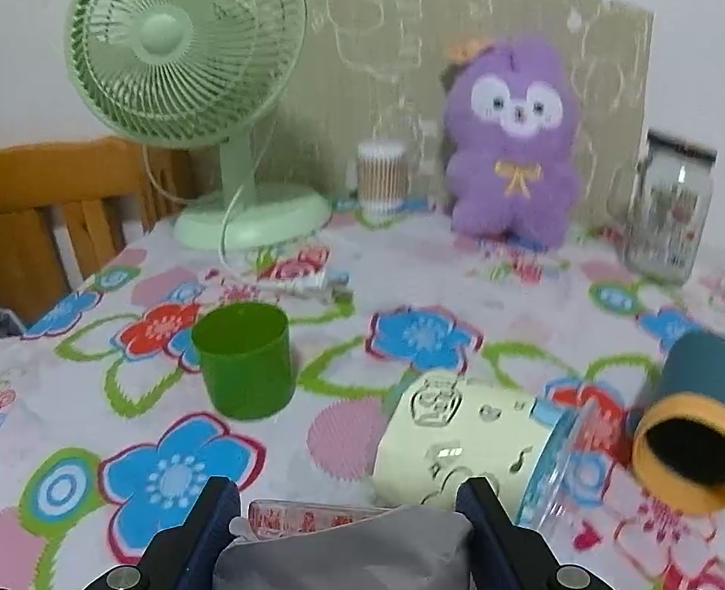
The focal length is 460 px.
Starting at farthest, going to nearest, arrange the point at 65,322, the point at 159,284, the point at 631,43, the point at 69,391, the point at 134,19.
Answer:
1. the point at 631,43
2. the point at 159,284
3. the point at 65,322
4. the point at 134,19
5. the point at 69,391

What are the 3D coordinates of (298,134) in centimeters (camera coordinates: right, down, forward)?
(-7.7, -20.1, 54.4)

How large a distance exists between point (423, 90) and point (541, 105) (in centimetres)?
14.4

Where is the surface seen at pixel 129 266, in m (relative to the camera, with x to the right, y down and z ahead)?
(-0.227, -0.035, 0.413)

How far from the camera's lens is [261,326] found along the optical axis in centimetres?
25.4

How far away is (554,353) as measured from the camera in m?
0.286

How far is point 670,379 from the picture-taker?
0.645 feet

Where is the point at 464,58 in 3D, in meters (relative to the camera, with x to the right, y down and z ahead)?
(0.106, -0.253, 0.433)

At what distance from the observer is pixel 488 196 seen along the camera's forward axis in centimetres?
42.9

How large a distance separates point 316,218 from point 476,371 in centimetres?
27.0

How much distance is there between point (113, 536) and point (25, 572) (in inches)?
2.02

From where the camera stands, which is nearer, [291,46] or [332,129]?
[291,46]

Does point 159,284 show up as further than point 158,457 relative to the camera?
Yes

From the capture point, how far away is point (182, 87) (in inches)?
12.86

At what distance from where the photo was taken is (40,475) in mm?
191

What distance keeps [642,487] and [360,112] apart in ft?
1.563

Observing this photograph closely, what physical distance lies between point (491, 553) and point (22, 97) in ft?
2.771

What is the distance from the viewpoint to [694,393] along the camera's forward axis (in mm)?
169

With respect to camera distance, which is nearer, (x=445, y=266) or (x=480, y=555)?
(x=480, y=555)

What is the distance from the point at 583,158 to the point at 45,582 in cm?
60.6

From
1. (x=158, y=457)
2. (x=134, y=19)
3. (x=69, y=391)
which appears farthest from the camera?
(x=134, y=19)

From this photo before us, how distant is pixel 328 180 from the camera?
1.855 ft

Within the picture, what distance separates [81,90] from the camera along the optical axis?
0.334 m
